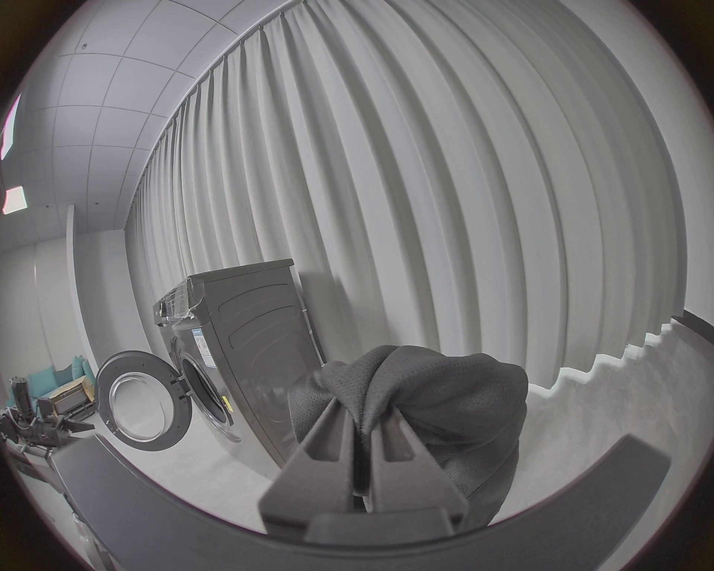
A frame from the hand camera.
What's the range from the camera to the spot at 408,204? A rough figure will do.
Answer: It's about 71 centimeters away.
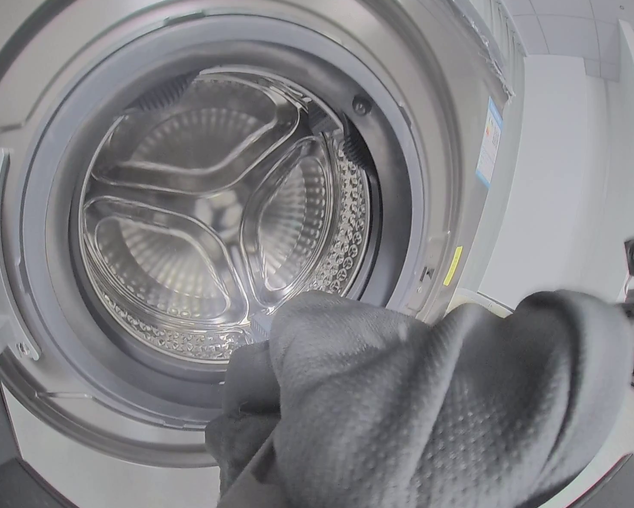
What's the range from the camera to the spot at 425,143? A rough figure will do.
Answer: It's about 19 centimeters away.
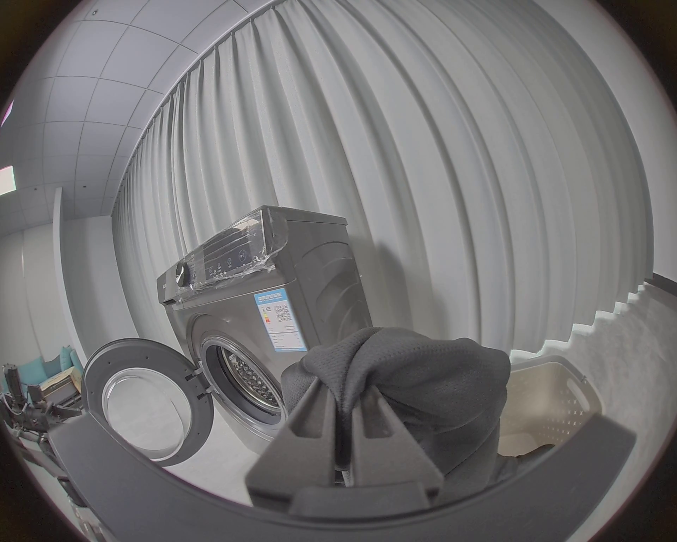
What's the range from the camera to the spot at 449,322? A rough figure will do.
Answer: It's about 75 centimeters away.
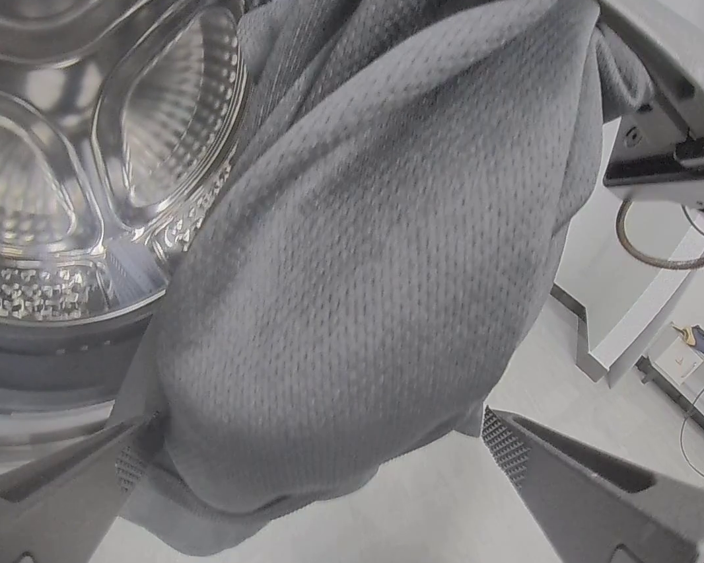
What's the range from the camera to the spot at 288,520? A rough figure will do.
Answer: It's about 50 centimeters away.
